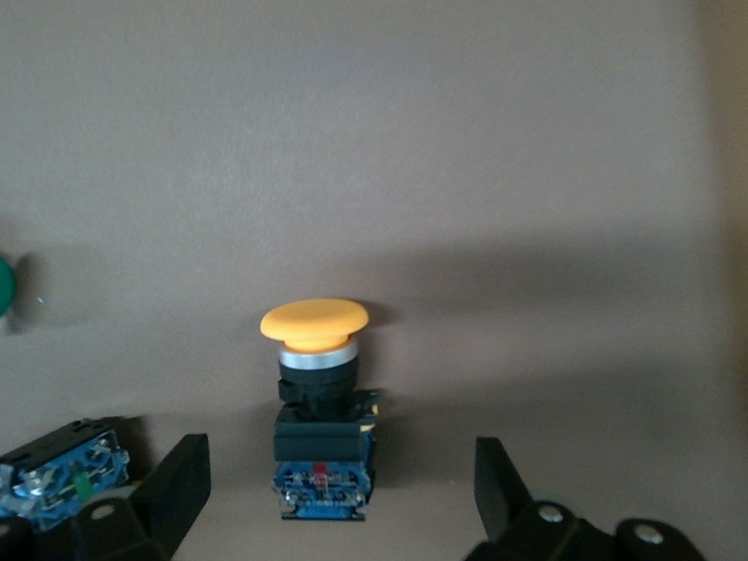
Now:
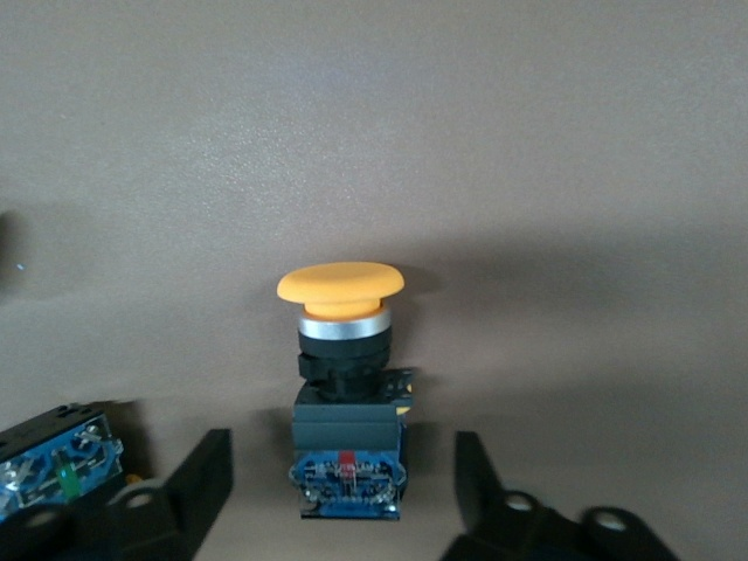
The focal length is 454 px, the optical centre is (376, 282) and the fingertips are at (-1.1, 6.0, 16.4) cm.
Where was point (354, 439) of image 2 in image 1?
[326, 452]
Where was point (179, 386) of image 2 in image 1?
[178, 403]
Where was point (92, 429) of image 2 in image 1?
[103, 442]
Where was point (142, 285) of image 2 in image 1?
[146, 316]
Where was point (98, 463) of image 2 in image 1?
[108, 471]
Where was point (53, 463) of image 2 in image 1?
[70, 472]
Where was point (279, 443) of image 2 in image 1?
[266, 453]
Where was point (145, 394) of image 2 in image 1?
[149, 411]
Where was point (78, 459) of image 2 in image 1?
[91, 468]
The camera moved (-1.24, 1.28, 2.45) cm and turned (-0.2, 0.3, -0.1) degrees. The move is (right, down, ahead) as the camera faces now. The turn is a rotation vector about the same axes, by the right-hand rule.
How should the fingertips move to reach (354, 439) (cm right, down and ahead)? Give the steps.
In image 1: (326, 452)
Lens distortion: small
Corrected for the turn = (326, 452) rotated by (0.2, -0.3, 0.1) degrees = (323, 450)
Parallax in x = 323 - 354 = -31 px
Pixels from centre = 323 - 376 = -53 px
Depth = (focal length · move right - pixels from centre · move ahead) / parallax = (454 · (-1.24) - (-53) · 2.45) / (-31) = (-562.96 - (-129.85)) / (-31) = -433.11 / (-31) = 14.0 cm
Right of the camera = (x - centre x) · depth / focal length = (354 - 376) · 14.0 / 454 = -0.7 cm
Down from the camera = (y - centre y) · depth / focal length = (439 - 282) · 14.0 / 454 = 4.8 cm
Offset = (right, down, depth) - fingertips = (-0.7, 4.8, 14.0) - (-1.1, 6.0, 16.4) = (0.4, -1.2, -2.4) cm
If I closed now, would that point be between the fingertips? maybe
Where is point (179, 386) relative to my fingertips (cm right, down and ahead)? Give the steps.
In image 1: (178, 403)
Lens distortion: small, but the shift is too small to rely on once the turn is undone
Estimated depth ≈ 17.3 cm
Right of the camera = (x - centre x) · depth / focal length = (179 - 376) · 17.3 / 454 = -7.5 cm
Down from the camera = (y - centre y) · depth / focal length = (386 - 282) · 17.3 / 454 = 4.0 cm
Offset = (right, down, depth) - fingertips = (-7.5, 4.0, 17.3) - (-1.1, 6.0, 16.4) = (-6.4, -2.0, 0.9) cm
If I closed now, would that point be between the fingertips? no
